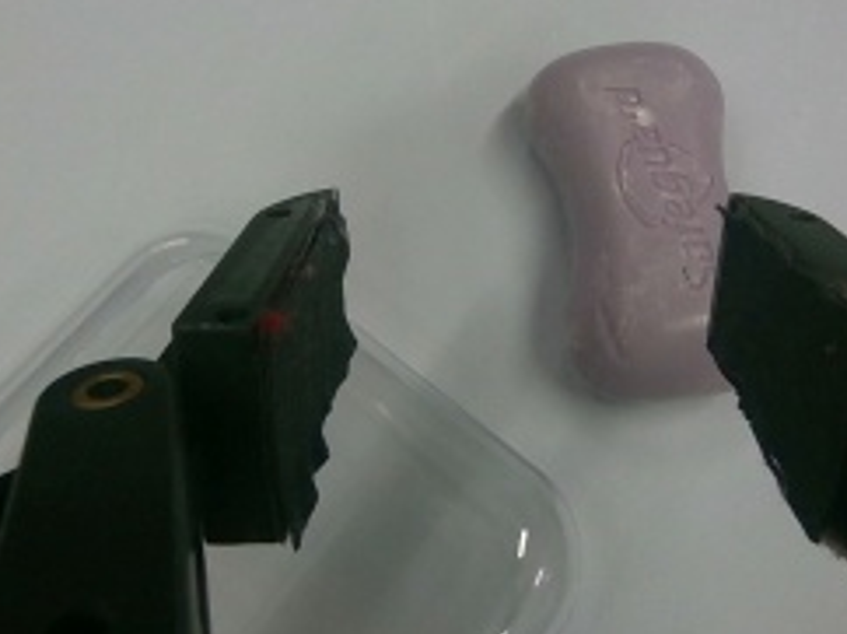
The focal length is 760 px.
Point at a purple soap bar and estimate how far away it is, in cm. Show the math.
Location: (624, 99)
Edges: (623, 47), (637, 394)
Apparent size = √((637 − 623)² + (394 − 47)²) = 347 px
Real size ≈ 8.7 cm
Distance from the camera = focal length × real size ÷ apparent size = 760 × 8.7 ÷ 347 = 19.1 cm
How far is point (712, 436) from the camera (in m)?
0.18
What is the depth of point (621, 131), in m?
0.18
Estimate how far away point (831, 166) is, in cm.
21.1
